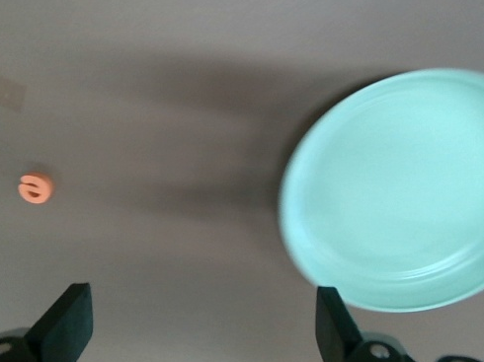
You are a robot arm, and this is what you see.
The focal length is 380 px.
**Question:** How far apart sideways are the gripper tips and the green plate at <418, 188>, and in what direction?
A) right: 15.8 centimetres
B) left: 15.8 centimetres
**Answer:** A) right: 15.8 centimetres

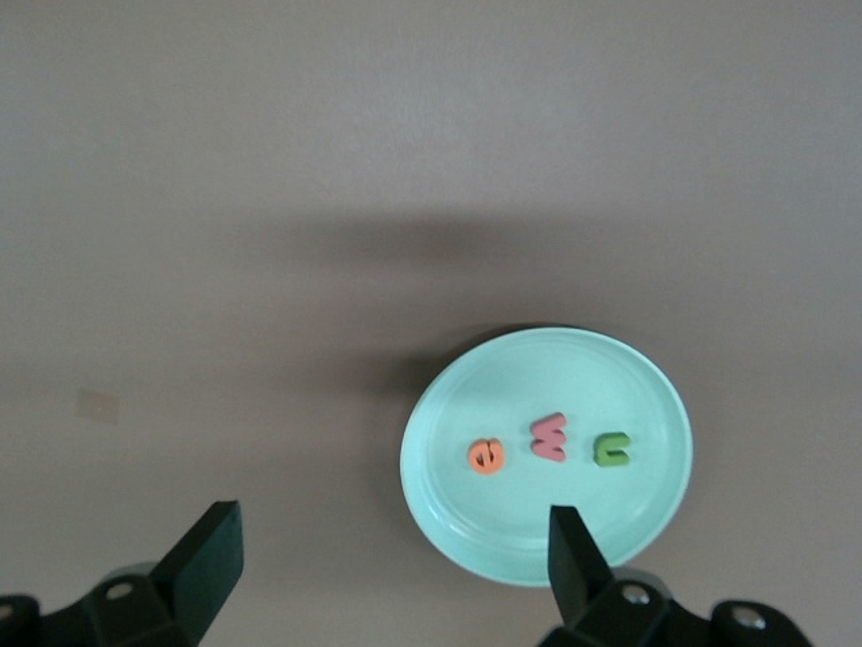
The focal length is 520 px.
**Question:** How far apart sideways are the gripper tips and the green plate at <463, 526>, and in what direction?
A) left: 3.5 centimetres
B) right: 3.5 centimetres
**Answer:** B) right: 3.5 centimetres

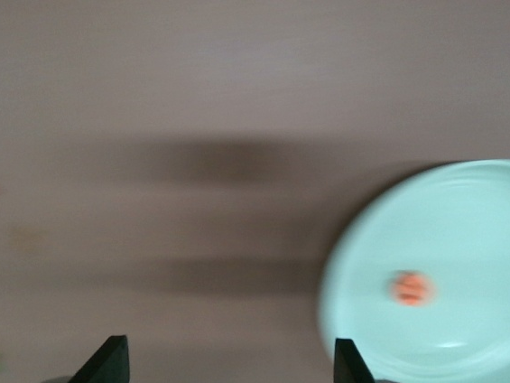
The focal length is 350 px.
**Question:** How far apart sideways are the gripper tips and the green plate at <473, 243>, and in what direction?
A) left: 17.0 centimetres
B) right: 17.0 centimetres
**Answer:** B) right: 17.0 centimetres

